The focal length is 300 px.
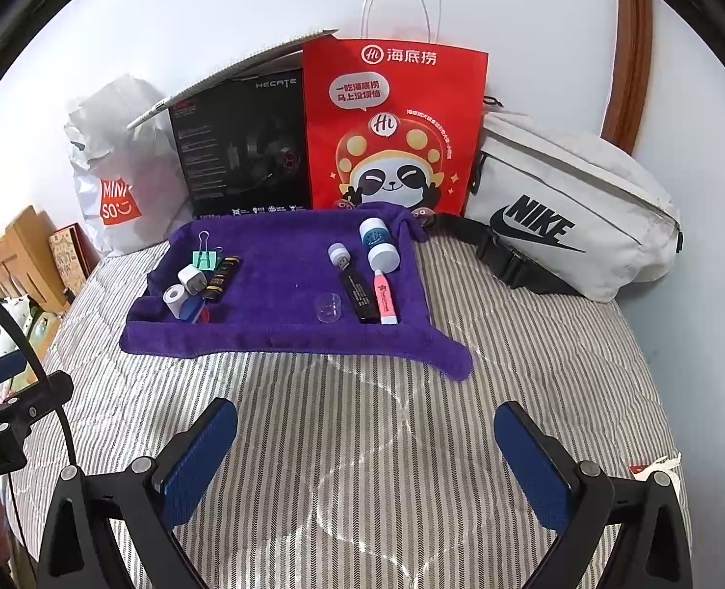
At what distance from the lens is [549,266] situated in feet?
1.170

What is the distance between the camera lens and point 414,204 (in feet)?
1.396

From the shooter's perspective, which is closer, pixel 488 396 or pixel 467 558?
pixel 467 558

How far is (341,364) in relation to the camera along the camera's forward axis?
0.282 m

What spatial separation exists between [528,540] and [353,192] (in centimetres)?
45.2

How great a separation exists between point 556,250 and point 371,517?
1.233 ft

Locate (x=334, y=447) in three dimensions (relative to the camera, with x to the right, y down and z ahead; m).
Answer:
(-0.023, 0.125, 0.225)

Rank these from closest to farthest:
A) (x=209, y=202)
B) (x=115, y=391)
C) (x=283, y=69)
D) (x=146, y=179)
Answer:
(x=115, y=391), (x=283, y=69), (x=146, y=179), (x=209, y=202)

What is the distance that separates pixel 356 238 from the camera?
410 mm

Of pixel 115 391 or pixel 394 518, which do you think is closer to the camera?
pixel 394 518

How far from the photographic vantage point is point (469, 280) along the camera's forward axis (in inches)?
14.43

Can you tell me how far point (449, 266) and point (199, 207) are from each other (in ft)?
1.338

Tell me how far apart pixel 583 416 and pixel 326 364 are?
272 millimetres

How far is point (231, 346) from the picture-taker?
27.9cm

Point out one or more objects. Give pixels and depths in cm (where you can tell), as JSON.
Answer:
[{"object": "pink marker", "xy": [386, 298], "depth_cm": 31.9}, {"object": "white-capped bottle", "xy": [378, 246], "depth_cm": 34.6}, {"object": "USB stick", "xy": [339, 255], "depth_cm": 35.9}, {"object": "black bar", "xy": [359, 295], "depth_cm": 32.3}, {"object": "clear cap", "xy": [328, 306]}, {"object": "white Nike pouch", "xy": [566, 212], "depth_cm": 31.0}]

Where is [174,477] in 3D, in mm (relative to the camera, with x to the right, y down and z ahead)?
(-51, 48, 58)

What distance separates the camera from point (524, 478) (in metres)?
0.074

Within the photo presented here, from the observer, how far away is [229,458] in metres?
0.212
